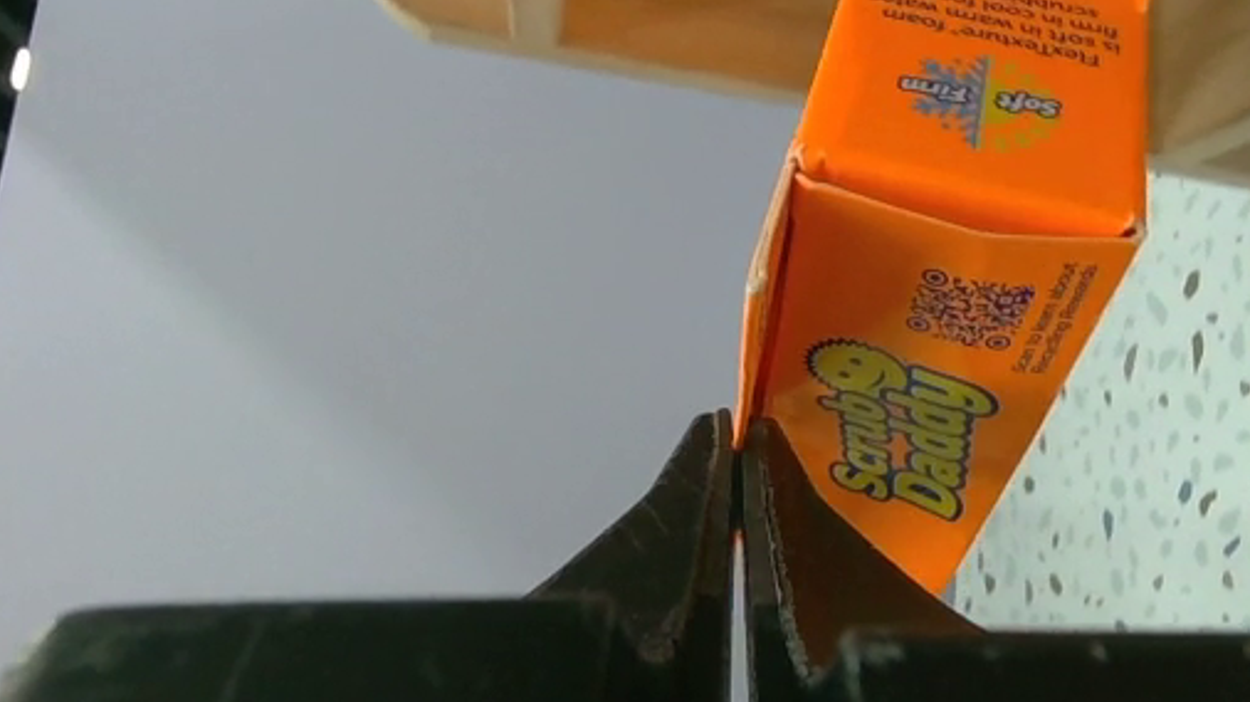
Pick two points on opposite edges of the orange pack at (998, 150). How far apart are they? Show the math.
True span: about 3.9 cm
Opposite edges: (812, 89), (1143, 198)
Span in the image = sqrt((1143 - 812)^2 + (198 - 89)^2) = 348 px
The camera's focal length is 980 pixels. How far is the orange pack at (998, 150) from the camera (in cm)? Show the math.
Depth = focal length * true span / span in the image = 980 * 3.9 / 348 = 11.0 cm
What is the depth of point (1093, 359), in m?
0.744
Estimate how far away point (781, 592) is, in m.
0.081
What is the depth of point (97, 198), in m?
0.859
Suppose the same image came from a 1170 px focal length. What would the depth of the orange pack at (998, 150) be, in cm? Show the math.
Depth = focal length * true span / span in the image = 1170 * 3.9 / 348 = 13.1 cm
